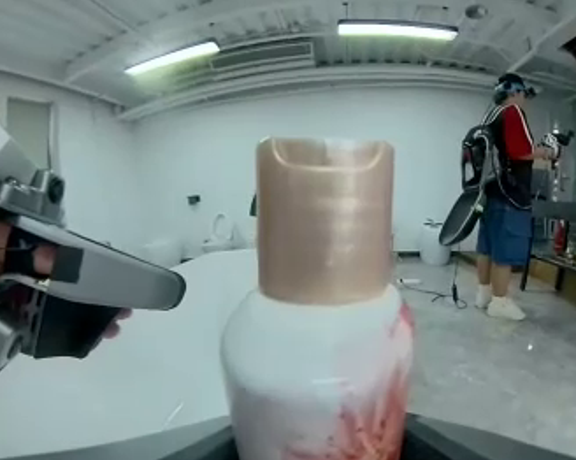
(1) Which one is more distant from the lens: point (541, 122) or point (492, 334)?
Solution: point (541, 122)
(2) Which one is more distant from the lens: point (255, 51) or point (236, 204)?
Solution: point (236, 204)
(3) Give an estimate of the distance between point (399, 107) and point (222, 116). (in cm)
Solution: ~252cm
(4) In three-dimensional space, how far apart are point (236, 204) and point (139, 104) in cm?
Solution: ~227cm
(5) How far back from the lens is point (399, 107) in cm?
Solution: ~344cm
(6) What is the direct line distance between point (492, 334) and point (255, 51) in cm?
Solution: ~360cm
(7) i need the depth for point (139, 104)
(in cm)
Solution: ~393cm
